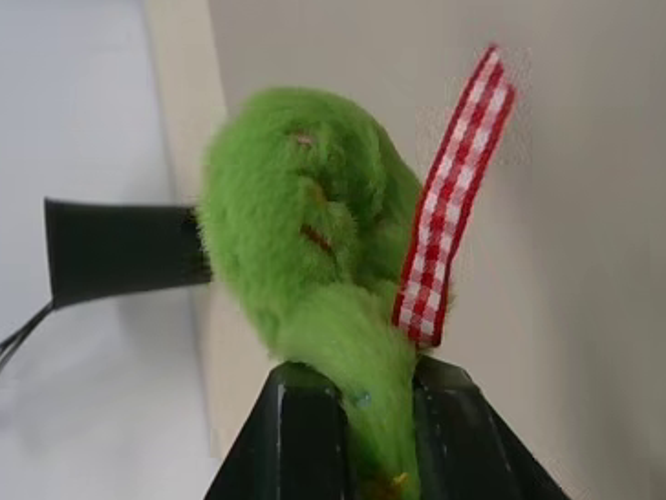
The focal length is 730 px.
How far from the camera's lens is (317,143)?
0.10 metres

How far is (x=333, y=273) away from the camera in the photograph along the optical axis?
94mm

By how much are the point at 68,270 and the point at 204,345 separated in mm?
154

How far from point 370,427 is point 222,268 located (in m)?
0.03

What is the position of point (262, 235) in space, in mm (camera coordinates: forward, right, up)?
(95, -9, 2)

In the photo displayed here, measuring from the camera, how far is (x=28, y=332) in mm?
553

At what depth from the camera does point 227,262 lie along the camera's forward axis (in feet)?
0.32

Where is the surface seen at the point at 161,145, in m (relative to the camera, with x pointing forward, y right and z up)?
(0.676, -0.160, 0.096)

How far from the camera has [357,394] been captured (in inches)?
3.10

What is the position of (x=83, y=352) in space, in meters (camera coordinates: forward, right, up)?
(0.563, -0.200, -0.082)

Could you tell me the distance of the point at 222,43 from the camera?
492mm

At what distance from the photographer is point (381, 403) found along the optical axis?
7.8 cm

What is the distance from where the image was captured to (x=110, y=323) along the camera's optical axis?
58.0 centimetres

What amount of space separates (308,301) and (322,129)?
0.03 metres

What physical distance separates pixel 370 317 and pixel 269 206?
21 millimetres

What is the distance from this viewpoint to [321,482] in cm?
6.6
